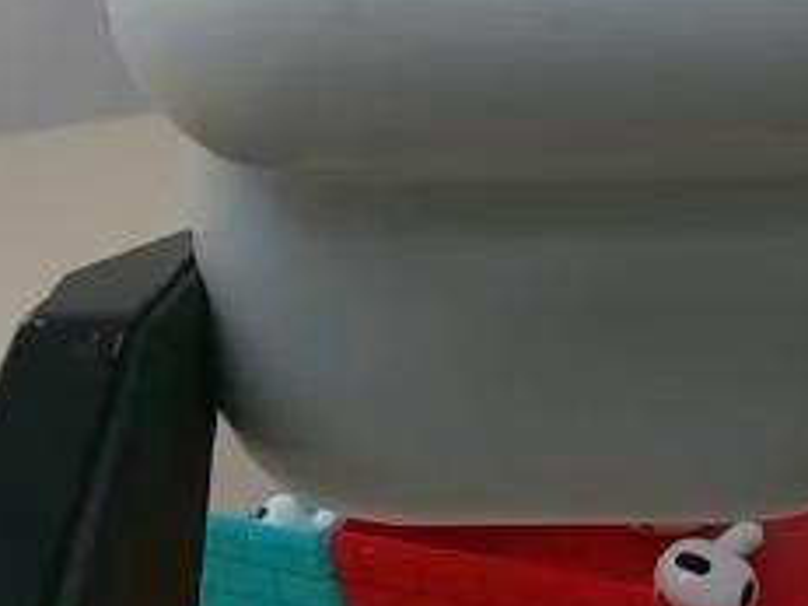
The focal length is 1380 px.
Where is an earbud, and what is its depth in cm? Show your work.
Pixel: (704, 579)
Edge pixels: (655, 574), (753, 574)
Size in pixels = 753 - 655 = 98 px
Actual size: about 1.7 cm
Distance = focal length * actual size / size in pixels = 1380 * 1.7 / 98 = 23.9 cm
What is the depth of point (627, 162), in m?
0.079
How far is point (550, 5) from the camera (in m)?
0.073
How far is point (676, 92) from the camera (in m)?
0.074
